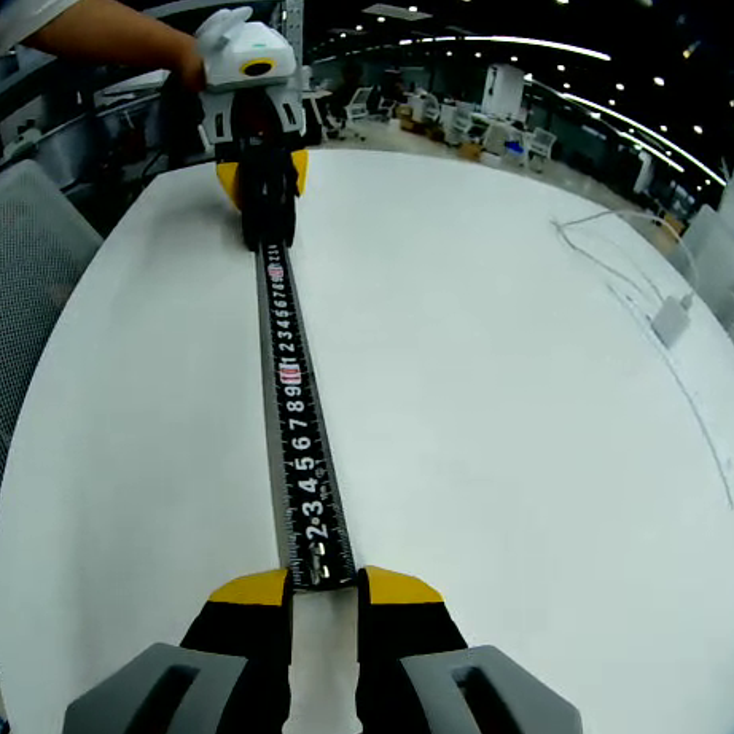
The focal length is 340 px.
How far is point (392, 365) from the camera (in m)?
0.185
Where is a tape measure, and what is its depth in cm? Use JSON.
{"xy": [319, 558], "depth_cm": 12.2}
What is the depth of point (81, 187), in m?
0.798
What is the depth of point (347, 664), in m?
0.104
